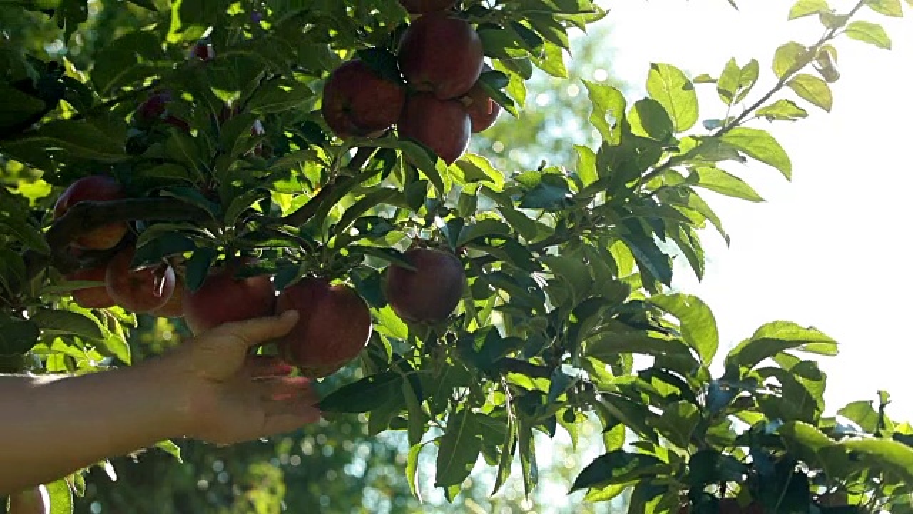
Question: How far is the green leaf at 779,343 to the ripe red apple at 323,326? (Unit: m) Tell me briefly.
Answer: From the green leaf at 779,343 to the ripe red apple at 323,326 it is 0.357 m.

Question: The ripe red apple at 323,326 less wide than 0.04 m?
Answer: No

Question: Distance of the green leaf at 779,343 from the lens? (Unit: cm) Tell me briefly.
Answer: In this image, the depth of the green leaf at 779,343 is roughly 147.2 cm.

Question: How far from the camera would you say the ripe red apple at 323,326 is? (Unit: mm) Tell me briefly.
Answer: The distance between the lens and the ripe red apple at 323,326 is 1544 mm.

